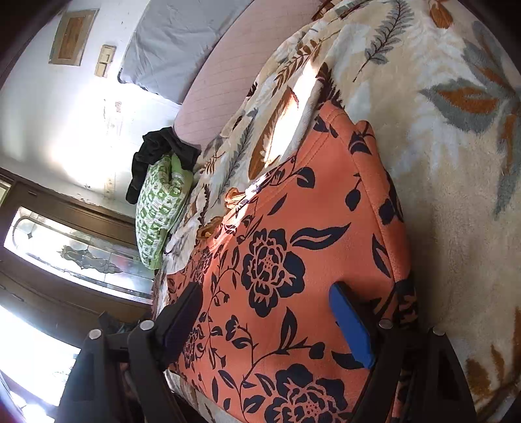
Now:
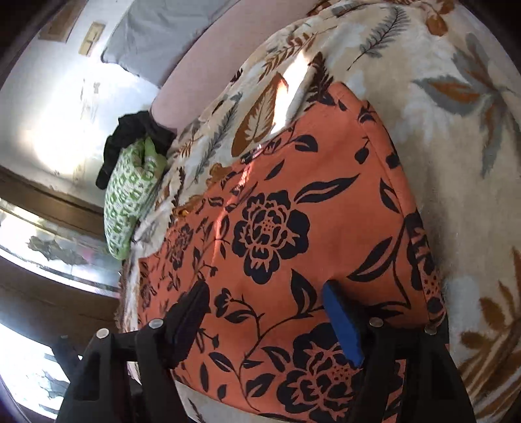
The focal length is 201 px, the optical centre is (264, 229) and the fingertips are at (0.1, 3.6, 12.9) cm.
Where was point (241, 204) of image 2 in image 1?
[249, 237]
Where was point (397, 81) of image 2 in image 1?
[403, 93]
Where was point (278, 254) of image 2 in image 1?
[277, 292]
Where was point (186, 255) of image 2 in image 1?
[206, 278]
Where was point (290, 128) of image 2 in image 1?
[293, 158]
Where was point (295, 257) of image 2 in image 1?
[291, 296]
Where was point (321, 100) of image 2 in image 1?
[315, 125]
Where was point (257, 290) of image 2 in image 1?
[258, 322]
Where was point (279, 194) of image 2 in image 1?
[278, 232]
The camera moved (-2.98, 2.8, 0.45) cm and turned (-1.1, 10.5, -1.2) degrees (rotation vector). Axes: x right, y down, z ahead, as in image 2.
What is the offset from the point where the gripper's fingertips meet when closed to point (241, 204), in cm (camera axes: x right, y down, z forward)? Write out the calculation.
Same point in image 1: (249, 237)
Lens distortion: small
Corrected for the turn = (249, 237) rotated by (1.1, -10.5, 1.2) degrees = (211, 233)
Parallax in x = 211 − 241 = -30 px
Pixels from centre = 211 − 264 = -53 px
Depth = (focal length × move right − pixels from centre × move ahead) ÷ parallax = (201 × (-2.98) − (-53) × 0.45) ÷ (-30) = (-598.98 − (-23.85)) ÷ (-30) = -575.13 ÷ (-30) = 19.2 cm
Right of the camera = (x − centre x) × depth ÷ focal length = (241 − 264) × 19.2 ÷ 201 = -2.2 cm
Down from the camera = (y − centre y) × depth ÷ focal length = (204 − 229) × 19.2 ÷ 201 = -2.4 cm
Offset = (right, down, depth) − fingertips = (-2.2, -2.4, 19.2) − (0.1, 3.6, 12.9) = (-2.3, -6.0, 6.3) cm
Between the fingers? no
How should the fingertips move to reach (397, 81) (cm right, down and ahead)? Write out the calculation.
Same point in image 1: (403, 93)
Lens distortion: too large to triangulate
Estimated depth ≈ 11.8 cm
Right of the camera ≈ 12.6 cm
Down from the camera ≈ -14.0 cm
Offset = (right, down, depth) − fingertips = (12.6, -14.0, 11.8) − (0.1, 3.6, 12.9) = (12.5, -17.6, -1.1) cm
Between the fingers? no
